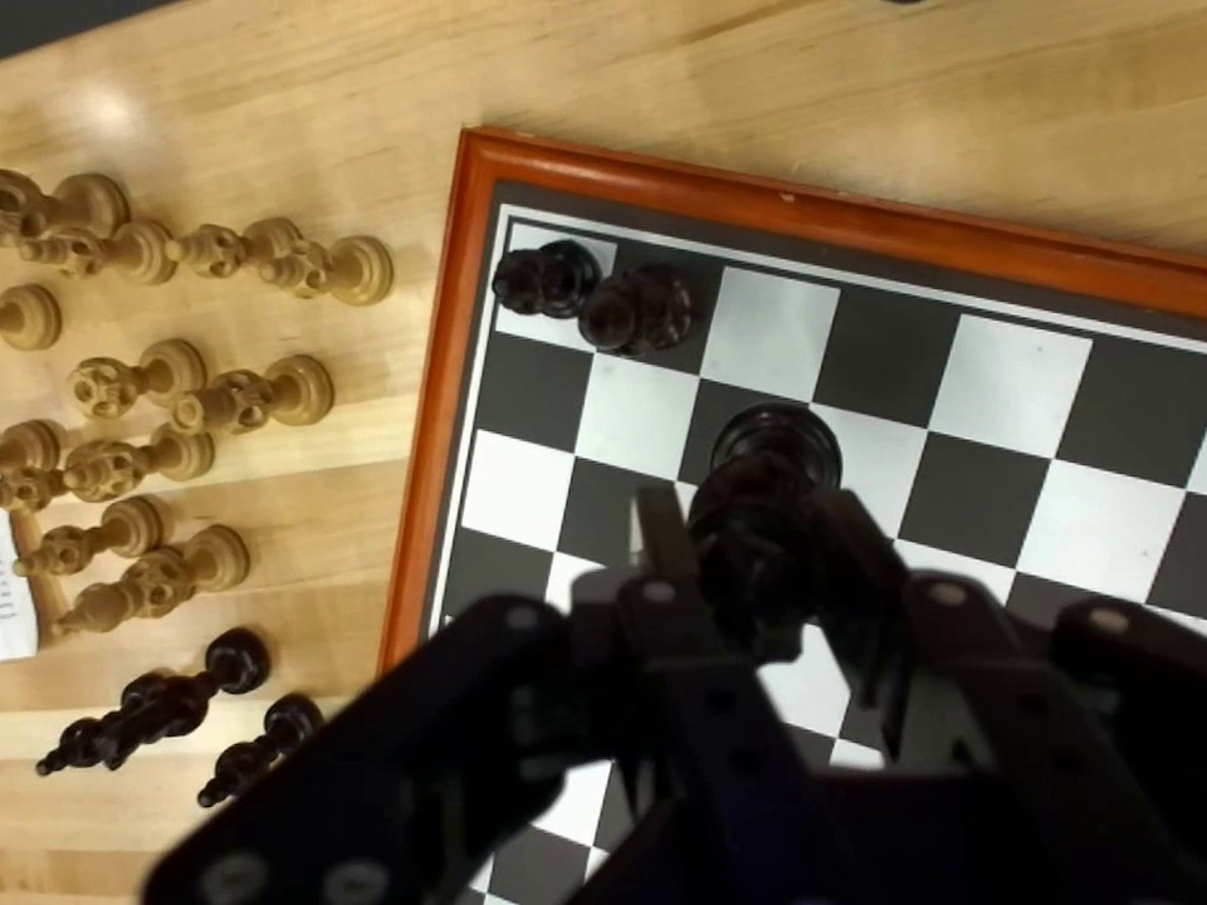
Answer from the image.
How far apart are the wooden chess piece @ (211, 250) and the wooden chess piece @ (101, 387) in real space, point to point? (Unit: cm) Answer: roughly 7.4 cm
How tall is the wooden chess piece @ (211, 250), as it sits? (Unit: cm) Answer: roughly 6.6 cm
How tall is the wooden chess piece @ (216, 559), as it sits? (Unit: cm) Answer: roughly 8.3 cm
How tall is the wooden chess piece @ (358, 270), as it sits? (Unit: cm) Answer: roughly 6.6 cm
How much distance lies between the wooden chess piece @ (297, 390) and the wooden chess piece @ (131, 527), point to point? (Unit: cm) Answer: roughly 11.3 cm
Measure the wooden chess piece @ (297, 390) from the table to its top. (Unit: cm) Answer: roughly 7.7 cm
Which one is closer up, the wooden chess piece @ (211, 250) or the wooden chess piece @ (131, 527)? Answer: the wooden chess piece @ (211, 250)
